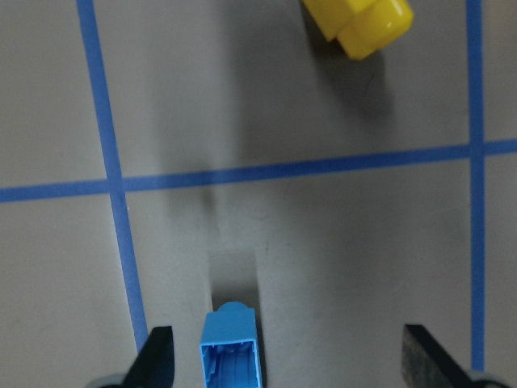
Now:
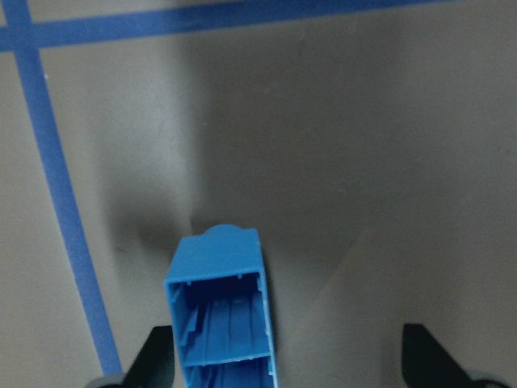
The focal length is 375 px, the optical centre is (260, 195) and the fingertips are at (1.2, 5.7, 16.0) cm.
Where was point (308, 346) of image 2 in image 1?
[287, 384]
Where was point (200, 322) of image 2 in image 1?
[217, 367]
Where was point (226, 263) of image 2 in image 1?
[233, 332]
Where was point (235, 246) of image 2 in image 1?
[239, 320]
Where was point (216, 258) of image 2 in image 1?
[227, 328]
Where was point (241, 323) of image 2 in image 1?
[242, 369]
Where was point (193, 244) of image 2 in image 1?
[214, 318]
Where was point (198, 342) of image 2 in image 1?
[216, 380]
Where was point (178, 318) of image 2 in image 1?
[205, 365]
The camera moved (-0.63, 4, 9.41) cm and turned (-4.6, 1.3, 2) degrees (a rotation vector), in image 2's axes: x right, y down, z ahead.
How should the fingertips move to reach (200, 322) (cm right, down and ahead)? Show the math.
Match in image 1: (217, 367)
Lens distortion: small, but the parallax is too slight for a reliable depth
Estimated depth ≈ 15.3 cm
Right of the camera = (x − centre x) × depth / focal length = (200 − 260) × 15.3 / 375 = -2.4 cm
Down from the camera = (y − centre y) × depth / focal length = (322 − 195) × 15.3 / 375 = 5.2 cm
From the fingertips = (right, down, depth) − fingertips = (-2.4, 5.2, 15.3) − (1.2, 5.7, 16.0) = (-3.6, -0.5, -0.7) cm
If I closed now, would that point be between the fingertips? maybe
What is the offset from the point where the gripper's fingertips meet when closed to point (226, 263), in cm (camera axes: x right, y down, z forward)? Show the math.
Match in image 1: (233, 332)
Lens distortion: small
With the camera's turn undone = (233, 332) rotated by (4.6, -1.3, -2) degrees = (229, 300)
Shift in y = 300 − 263 = 37 px
Pixels from centre = 300 − 195 = 105 px
Depth = (focal length × move down − pixels from centre × move ahead) / shift = (375 × 4 − 105 × 9.41) / 37 = (1500 − 988.05) / 37 = 511.95 / 37 = 13.8 cm
Right of the camera = (x − centre x) × depth / focal length = (226 − 260) × 13.8 / 375 = -1.3 cm
Down from the camera = (y − centre y) × depth / focal length = (263 − 195) × 13.8 / 375 = 2.5 cm
From the fingertips = (right, down, depth) − fingertips = (-1.3, 2.5, 13.8) − (1.2, 5.7, 16.0) = (-2.5, -3.2, -2.2) cm
If I closed now, would that point be between the fingertips? no
